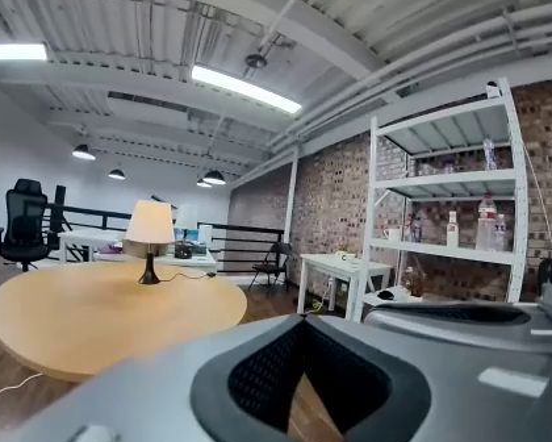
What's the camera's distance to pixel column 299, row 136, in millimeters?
Close to 3104 mm.
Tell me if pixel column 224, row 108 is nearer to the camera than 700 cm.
Yes.
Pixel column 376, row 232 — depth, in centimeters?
Its depth is about 199 cm.
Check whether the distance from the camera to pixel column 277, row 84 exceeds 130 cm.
Yes.
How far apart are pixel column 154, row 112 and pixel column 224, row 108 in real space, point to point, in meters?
approx 1.25 m
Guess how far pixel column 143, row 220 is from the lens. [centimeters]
Roughly 75 cm from the viewpoint.
